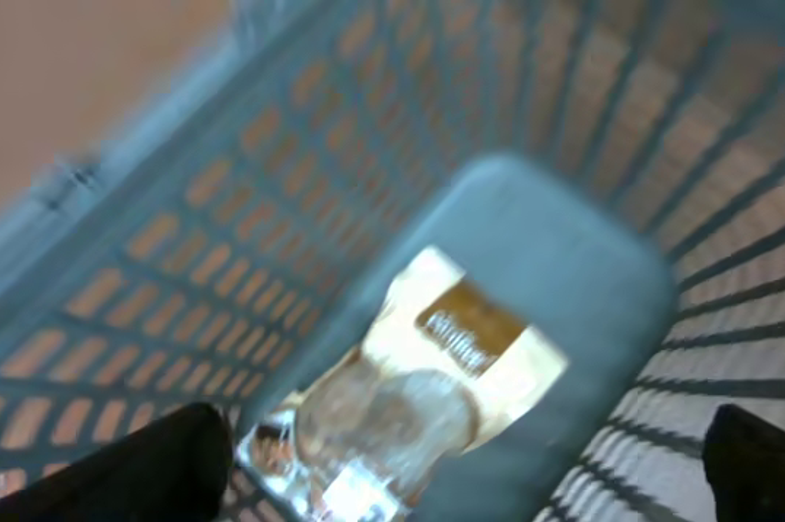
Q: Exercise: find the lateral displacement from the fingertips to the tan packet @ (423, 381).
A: Left 2.3 centimetres.
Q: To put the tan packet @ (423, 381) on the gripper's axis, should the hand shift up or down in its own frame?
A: Down.
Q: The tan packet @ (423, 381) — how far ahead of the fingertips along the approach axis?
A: Roughly 23.1 centimetres.
